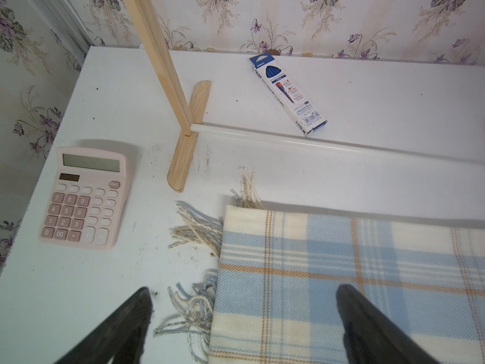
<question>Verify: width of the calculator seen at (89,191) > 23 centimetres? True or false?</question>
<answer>false</answer>
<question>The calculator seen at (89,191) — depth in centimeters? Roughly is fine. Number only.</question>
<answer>33</answer>
